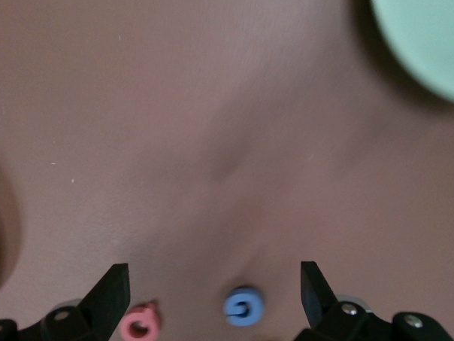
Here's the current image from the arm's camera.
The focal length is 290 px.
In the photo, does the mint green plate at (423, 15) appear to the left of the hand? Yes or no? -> No
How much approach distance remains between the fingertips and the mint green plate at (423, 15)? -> 6.5 cm
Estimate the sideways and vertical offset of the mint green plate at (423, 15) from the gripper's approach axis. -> 15.0 cm right / 16.0 cm up
